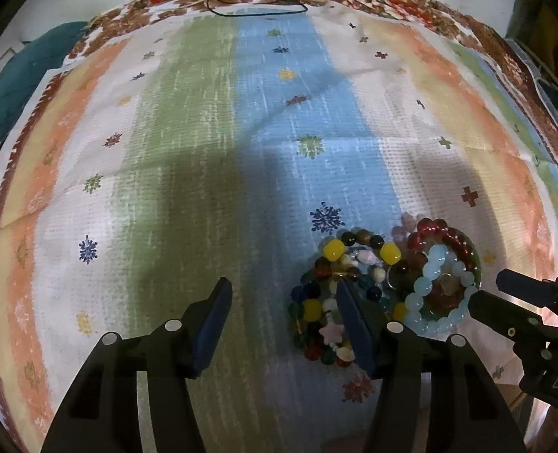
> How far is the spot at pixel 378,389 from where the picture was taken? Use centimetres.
11.1 cm
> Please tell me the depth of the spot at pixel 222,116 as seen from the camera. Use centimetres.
18.1 cm
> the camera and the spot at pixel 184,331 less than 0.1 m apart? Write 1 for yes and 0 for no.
1
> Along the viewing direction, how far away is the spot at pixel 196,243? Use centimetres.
14.3 cm
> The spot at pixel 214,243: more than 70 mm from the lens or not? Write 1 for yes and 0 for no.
1
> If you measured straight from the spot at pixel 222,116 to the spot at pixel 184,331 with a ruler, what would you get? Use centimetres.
17.4 cm
